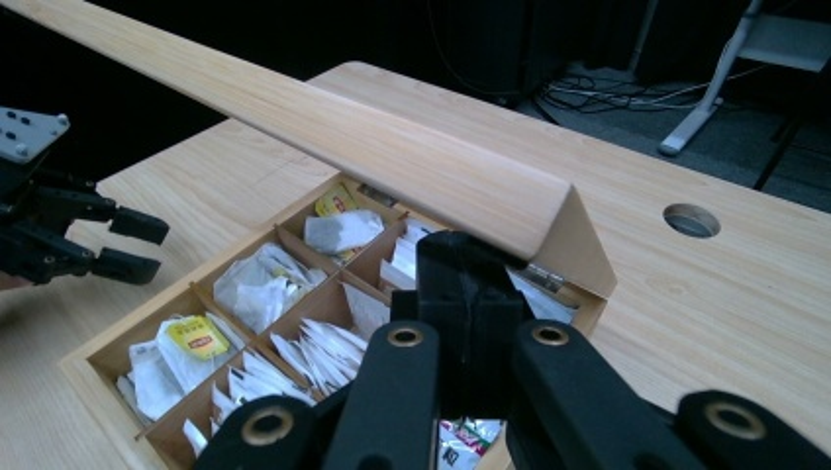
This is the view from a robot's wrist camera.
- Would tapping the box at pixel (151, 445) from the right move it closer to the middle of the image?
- No
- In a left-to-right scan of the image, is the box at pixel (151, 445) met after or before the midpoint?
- Before
